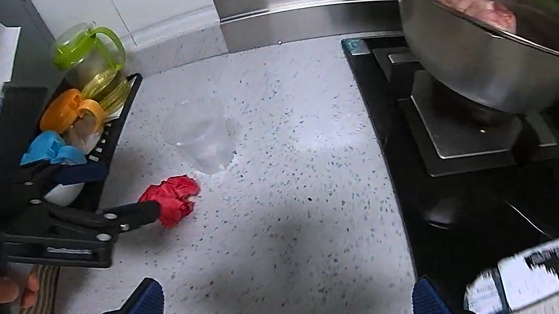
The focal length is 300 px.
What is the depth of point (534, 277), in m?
0.202
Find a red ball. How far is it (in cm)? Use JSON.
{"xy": [174, 200], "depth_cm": 27.9}
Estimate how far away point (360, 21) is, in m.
0.414
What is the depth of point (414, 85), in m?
0.334
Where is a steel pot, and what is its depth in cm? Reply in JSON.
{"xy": [491, 56], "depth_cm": 17.4}
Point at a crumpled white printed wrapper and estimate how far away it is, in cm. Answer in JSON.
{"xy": [526, 278], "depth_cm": 20.4}
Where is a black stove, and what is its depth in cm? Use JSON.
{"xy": [457, 193], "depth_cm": 26.1}
